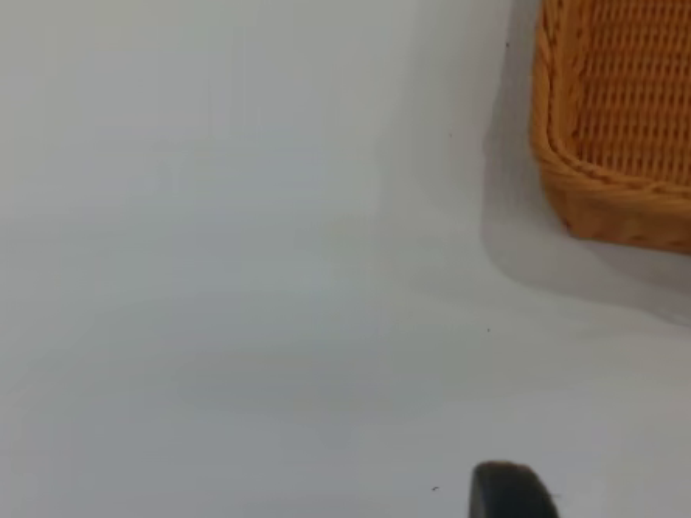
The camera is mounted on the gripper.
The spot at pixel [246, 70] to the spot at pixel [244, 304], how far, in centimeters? 17.0
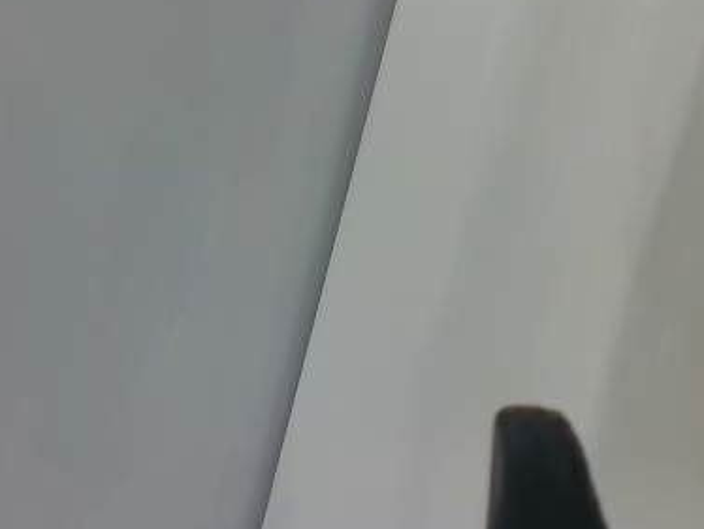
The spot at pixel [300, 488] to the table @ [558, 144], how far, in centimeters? 25.2
